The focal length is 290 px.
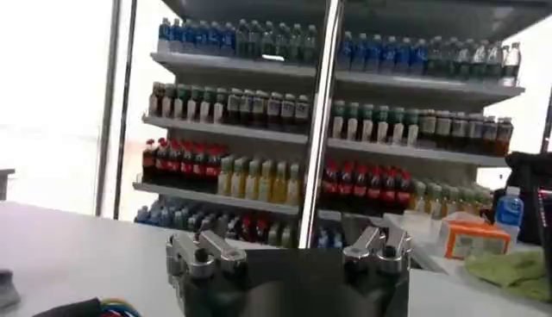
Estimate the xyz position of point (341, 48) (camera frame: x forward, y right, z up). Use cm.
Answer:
(142.3, 31.3, 57.6)

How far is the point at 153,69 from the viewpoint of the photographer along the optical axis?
2.06 m

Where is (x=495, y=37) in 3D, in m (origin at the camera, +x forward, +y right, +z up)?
(1.516, 1.160, 0.678)

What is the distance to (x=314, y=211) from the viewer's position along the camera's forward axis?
130.2cm

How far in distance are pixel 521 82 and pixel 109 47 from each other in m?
2.77

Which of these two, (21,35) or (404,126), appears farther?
(21,35)

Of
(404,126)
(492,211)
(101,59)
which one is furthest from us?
(101,59)

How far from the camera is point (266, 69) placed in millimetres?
1438

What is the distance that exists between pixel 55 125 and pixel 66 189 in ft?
1.69

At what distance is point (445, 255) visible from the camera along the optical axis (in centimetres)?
77.2

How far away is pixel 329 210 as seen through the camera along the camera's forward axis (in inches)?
53.23

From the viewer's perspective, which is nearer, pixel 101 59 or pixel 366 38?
pixel 366 38

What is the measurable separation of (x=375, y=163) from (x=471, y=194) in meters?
0.48

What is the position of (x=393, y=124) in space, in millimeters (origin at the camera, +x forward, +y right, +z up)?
(1388, 557, 192)

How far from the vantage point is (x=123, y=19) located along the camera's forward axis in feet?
6.88

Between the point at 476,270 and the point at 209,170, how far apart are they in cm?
117.2

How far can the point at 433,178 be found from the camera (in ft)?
5.36

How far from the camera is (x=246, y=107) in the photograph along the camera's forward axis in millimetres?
1465

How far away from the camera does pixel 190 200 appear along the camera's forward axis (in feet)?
5.51

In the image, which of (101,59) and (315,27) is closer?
(315,27)

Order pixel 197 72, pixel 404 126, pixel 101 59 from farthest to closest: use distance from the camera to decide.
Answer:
pixel 101 59, pixel 197 72, pixel 404 126

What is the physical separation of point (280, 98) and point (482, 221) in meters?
1.00

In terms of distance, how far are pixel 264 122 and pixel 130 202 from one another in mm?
1348
